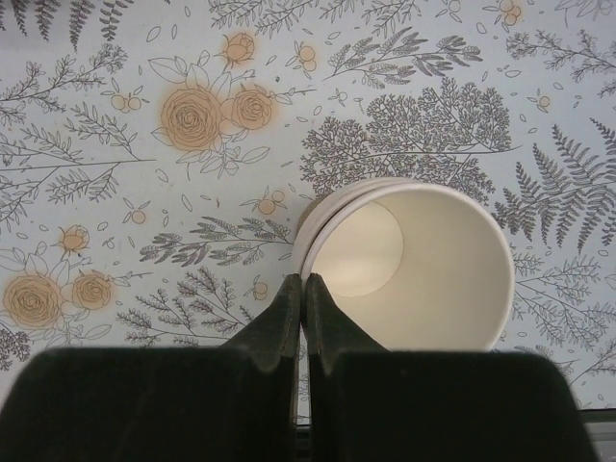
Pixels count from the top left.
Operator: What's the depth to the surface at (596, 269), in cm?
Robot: 29.8 cm.
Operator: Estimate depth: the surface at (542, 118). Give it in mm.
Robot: 273 mm.
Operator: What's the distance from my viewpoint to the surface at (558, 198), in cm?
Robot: 28.5 cm.
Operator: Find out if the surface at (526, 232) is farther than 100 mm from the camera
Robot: Yes.
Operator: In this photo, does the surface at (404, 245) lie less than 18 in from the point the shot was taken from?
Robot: Yes.
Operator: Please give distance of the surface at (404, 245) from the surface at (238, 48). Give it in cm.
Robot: 16.8 cm.
